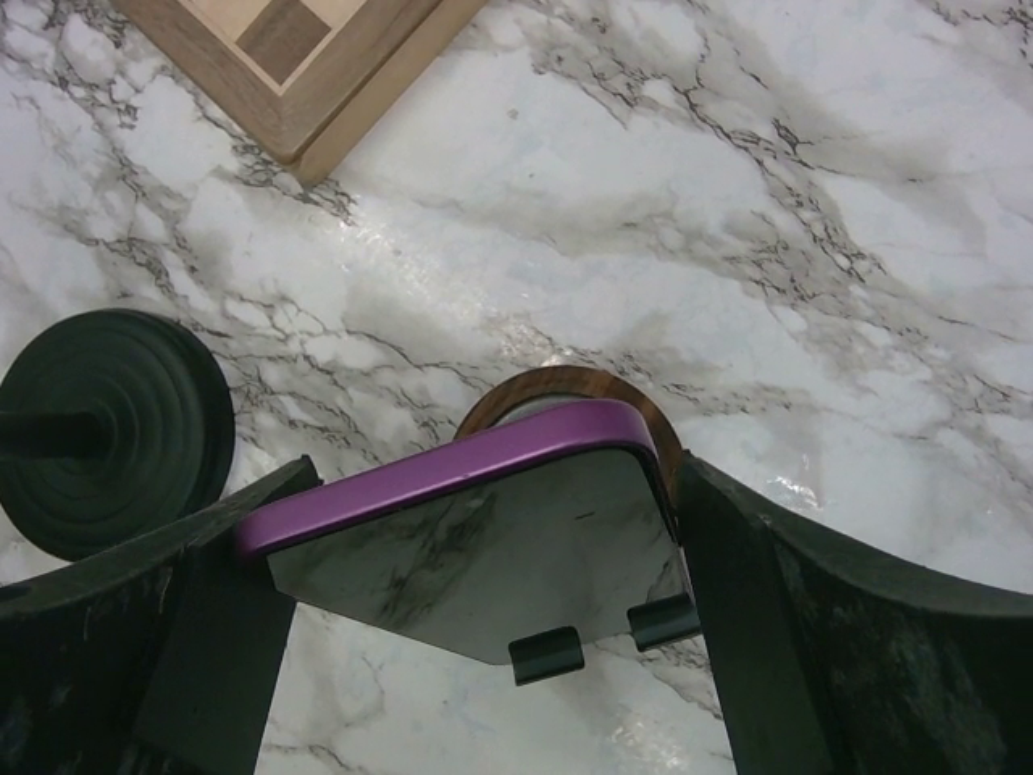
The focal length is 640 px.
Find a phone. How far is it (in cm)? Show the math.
Position in the image: (510, 533)
Opposite edges: (327, 610), (665, 493)
Size in pixels = sqrt((665 - 327)**2 + (610 - 493)**2) = 358 px
True size ~ 6.9 cm
Distance = focal length * true size / size in pixels = 640 * 6.9 / 358 = 12.3 cm
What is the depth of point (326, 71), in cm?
25.1
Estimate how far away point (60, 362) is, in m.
0.273
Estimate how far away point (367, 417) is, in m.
0.263
